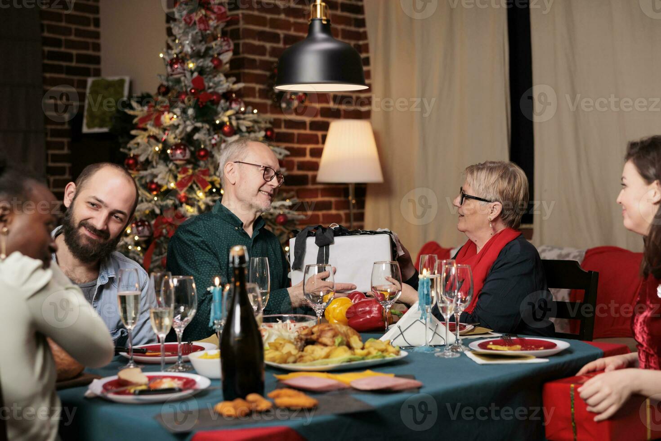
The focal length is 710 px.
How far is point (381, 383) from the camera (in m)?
1.44
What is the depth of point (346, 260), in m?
2.66
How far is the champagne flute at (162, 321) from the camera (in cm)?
161.3
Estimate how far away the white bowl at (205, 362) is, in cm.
158.3
